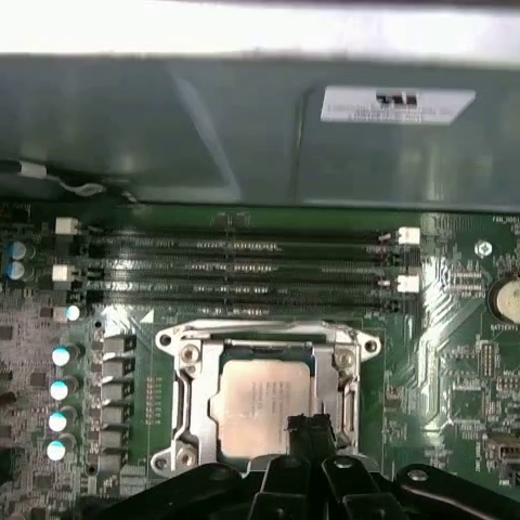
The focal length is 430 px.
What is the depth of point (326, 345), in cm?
19.1
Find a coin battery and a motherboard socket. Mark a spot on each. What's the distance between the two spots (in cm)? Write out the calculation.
Coin battery: pixel (511, 300), depth ≈ 19.3 cm
Motherboard socket: pixel (189, 369), depth ≈ 19.4 cm
Gap in the image plane ≈ 14.9 cm
Depth gap = 19.4 - 19.3 = 0.1 cm
Distance = √(gap in the image plane² + depth gap²) = √(14.9² + 0.1²) = 14.9 cm
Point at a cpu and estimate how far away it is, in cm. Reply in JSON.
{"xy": [257, 402], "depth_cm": 18.8}
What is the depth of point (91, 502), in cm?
19.3
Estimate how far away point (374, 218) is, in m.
0.20
